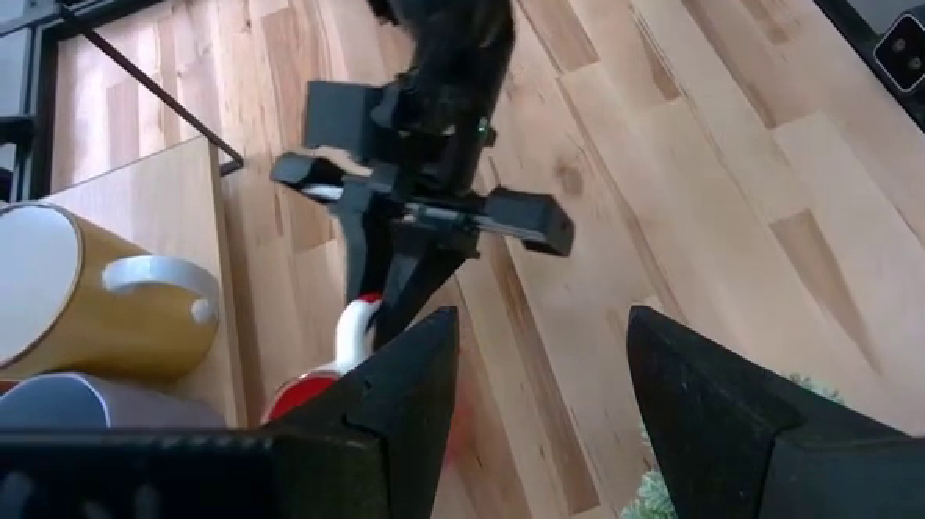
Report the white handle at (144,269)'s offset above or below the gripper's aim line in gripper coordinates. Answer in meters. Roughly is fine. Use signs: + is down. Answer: 0.05
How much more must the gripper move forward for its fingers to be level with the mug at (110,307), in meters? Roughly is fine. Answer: 0.14
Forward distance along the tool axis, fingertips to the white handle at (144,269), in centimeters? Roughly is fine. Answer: 14
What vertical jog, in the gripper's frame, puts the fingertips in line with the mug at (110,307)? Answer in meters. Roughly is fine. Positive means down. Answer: 0.07
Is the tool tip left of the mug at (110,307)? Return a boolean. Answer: False
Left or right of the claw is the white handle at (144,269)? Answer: left
